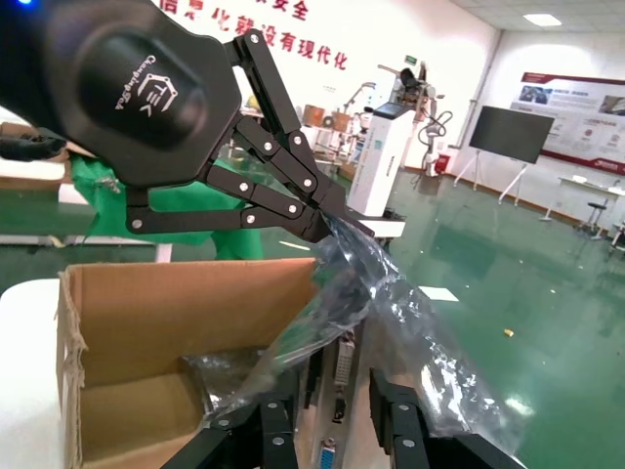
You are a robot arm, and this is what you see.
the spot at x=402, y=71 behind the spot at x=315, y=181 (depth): 2.95 metres
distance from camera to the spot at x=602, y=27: 5.85 metres
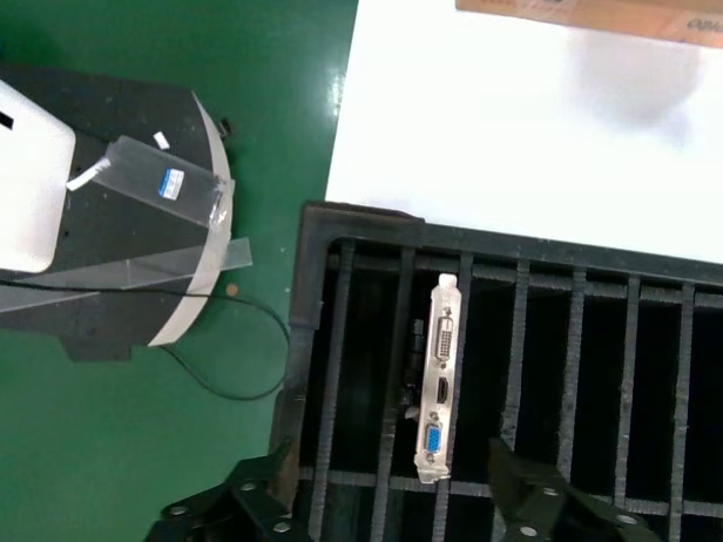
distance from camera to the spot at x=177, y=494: 1.06 metres
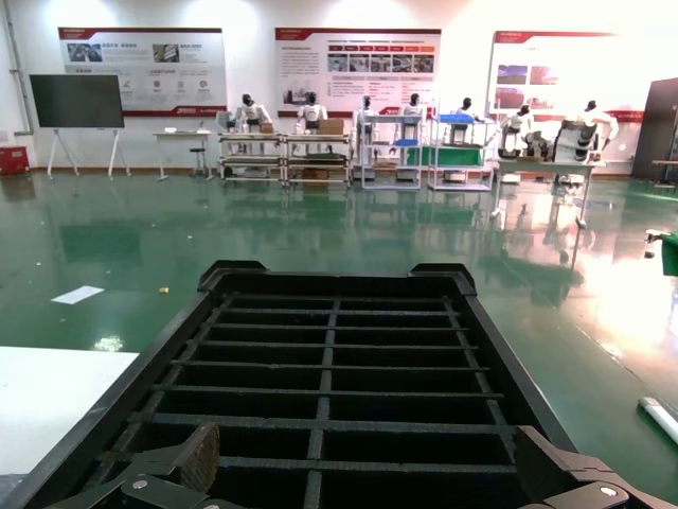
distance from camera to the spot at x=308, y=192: 5.81 metres
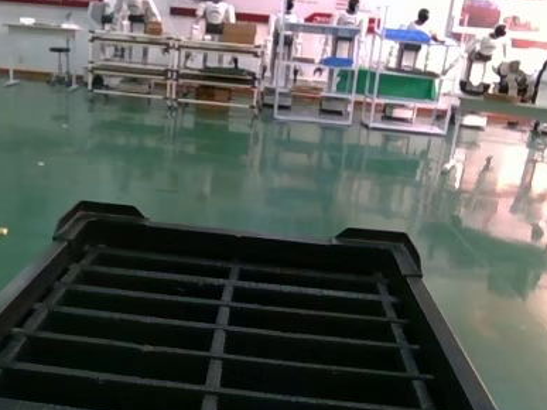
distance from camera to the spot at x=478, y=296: 2.72 metres
